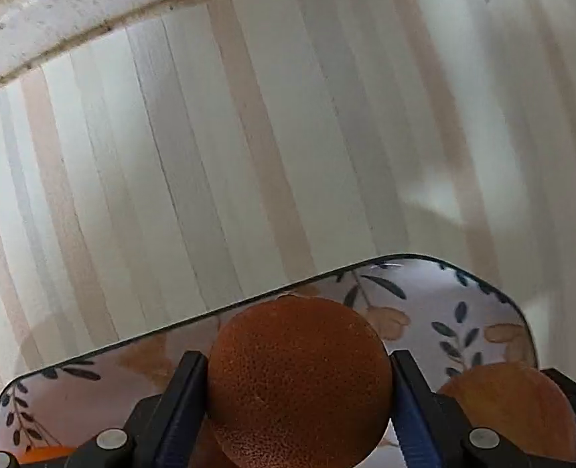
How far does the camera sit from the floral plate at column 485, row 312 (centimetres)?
15.7 centimetres
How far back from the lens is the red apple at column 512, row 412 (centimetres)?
9.9 centimetres
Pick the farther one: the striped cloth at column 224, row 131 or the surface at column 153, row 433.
the striped cloth at column 224, row 131
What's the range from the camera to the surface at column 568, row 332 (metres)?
0.185 metres
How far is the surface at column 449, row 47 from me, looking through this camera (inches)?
6.8 inches
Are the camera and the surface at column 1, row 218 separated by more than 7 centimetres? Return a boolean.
true
